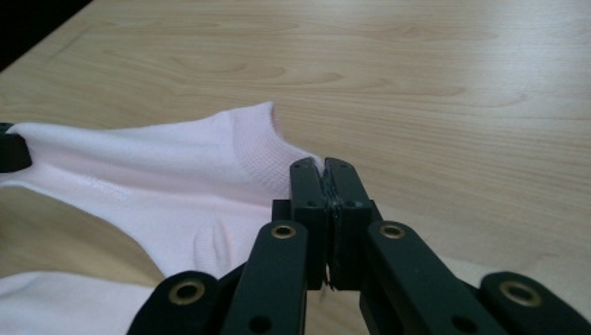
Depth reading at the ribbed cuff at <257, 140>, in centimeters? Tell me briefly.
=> Approximately 11.7 centimetres.
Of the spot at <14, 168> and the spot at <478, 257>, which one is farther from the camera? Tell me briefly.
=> Farther: the spot at <14, 168>
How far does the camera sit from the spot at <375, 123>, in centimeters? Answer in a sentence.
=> It's about 19.6 centimetres away.
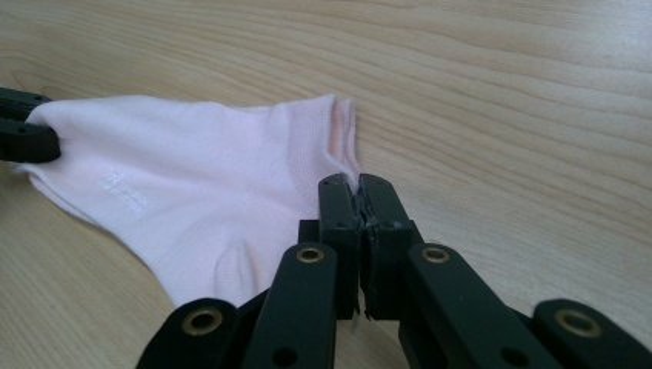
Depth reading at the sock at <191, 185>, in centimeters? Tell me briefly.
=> Approximately 13.6 centimetres.
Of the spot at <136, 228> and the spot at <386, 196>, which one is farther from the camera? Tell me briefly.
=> Farther: the spot at <136, 228>
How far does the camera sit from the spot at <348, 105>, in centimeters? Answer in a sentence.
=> It's about 14.4 centimetres away.
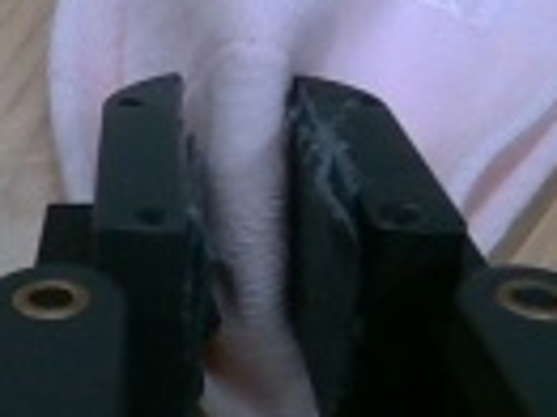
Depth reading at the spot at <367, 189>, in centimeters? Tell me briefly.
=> Approximately 8.0 centimetres.
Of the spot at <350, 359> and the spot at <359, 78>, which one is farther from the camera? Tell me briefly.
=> Farther: the spot at <359, 78>
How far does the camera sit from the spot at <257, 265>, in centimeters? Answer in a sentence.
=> It's about 9.4 centimetres away.
